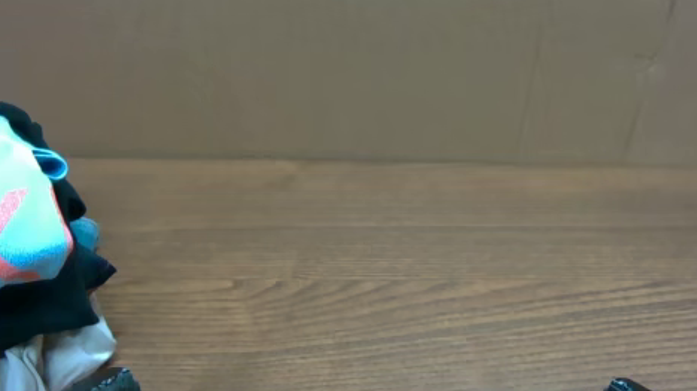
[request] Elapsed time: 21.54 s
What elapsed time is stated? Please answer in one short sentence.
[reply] The stated elapsed time is 21.54 s.
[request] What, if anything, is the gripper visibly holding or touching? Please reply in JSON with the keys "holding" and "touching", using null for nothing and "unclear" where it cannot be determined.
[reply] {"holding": null, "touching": "unclear"}
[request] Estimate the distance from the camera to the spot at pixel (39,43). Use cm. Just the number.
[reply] 57.1
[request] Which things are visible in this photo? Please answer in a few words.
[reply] Pile of fabric items, wooden surface, plain brownish backdrop, dark gripper tips.
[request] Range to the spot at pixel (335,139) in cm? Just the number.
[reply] 61.5
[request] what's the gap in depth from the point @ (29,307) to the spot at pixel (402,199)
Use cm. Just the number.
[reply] 28.5
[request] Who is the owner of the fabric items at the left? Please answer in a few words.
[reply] The photo cannot show that.
